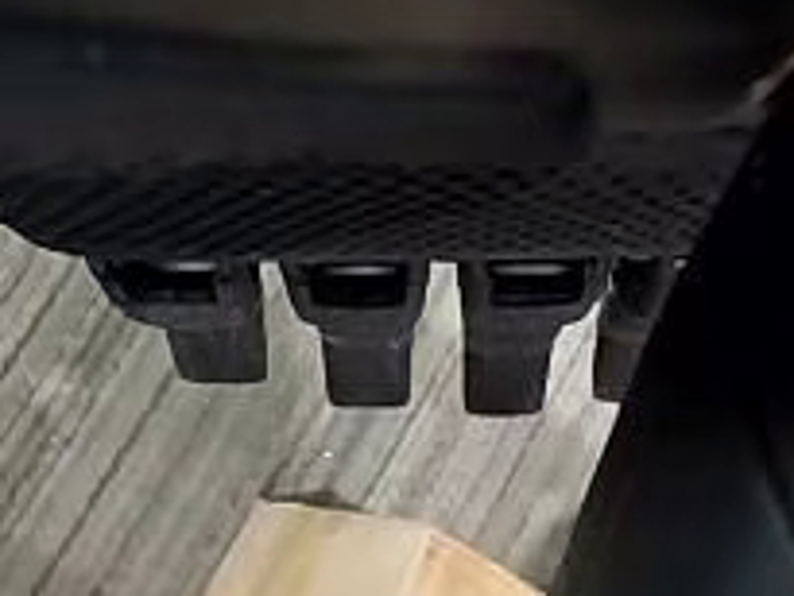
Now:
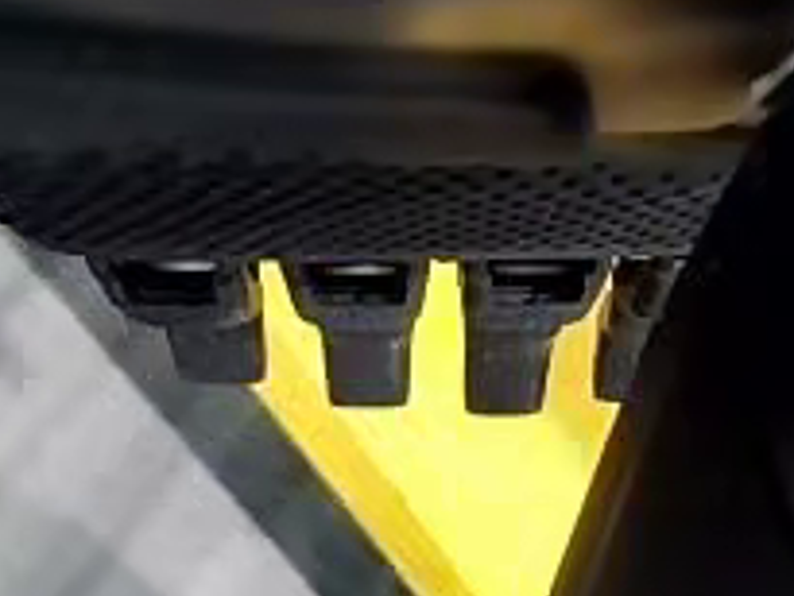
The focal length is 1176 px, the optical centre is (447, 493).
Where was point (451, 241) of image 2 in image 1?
on the gripper
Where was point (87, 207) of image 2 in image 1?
on the gripper
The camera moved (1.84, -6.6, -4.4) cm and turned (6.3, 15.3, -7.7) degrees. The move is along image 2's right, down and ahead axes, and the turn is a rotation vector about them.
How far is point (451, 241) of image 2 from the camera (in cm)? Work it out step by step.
Same point in image 1: it moves with the camera, so can't triangulate
Estimated depth ≈ 9.2 cm
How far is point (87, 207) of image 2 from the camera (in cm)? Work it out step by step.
Same point in image 1: it moves with the camera, so can't triangulate
Estimated depth ≈ 9.1 cm
